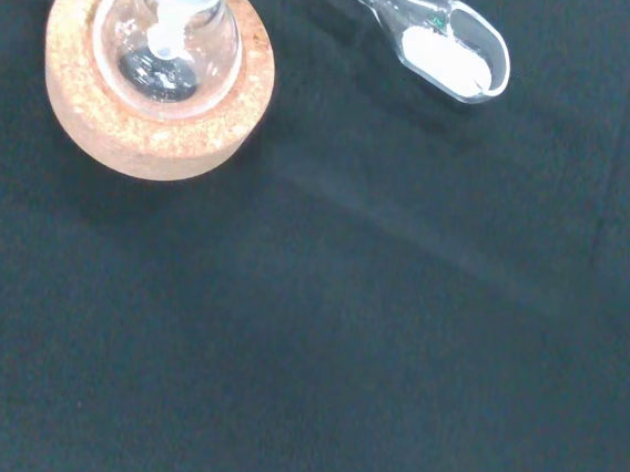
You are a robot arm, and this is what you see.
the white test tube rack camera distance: no white test tube rack in view
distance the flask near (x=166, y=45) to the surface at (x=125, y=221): 66 millimetres
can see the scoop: Y
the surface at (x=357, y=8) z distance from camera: 313 millimetres
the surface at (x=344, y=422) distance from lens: 268 millimetres
